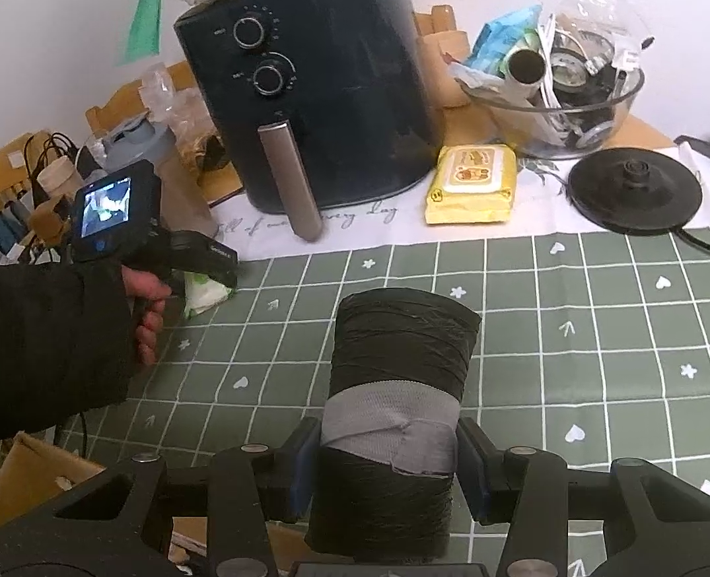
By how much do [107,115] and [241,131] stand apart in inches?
24.72

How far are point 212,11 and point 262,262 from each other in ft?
0.94

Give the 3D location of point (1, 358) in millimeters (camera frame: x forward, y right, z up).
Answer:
(289, -256, -47)

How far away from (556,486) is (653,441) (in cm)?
28.4

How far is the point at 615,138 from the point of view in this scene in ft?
1.77

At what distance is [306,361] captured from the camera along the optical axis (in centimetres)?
44.4

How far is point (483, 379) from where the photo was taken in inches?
14.75

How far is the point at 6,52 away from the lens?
921 mm

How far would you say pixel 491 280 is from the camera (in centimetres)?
44.5

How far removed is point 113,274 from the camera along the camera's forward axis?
364 mm

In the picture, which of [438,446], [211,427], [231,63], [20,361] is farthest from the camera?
[231,63]

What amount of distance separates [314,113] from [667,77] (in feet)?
2.00

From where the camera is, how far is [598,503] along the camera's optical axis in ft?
0.27

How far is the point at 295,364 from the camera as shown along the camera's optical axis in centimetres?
44.5

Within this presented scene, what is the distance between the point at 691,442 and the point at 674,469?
0.084 feet

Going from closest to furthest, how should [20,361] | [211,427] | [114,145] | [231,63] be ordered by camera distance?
[20,361] < [211,427] < [231,63] < [114,145]

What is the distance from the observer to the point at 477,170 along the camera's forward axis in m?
0.51

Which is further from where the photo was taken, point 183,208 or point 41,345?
point 183,208

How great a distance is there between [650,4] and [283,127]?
0.61m

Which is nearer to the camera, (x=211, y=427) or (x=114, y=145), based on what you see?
(x=211, y=427)

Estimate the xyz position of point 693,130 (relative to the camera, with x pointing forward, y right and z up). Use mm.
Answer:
(703, 596, 293)

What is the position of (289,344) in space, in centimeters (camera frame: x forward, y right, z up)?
(46.5, -6.2, -5.2)
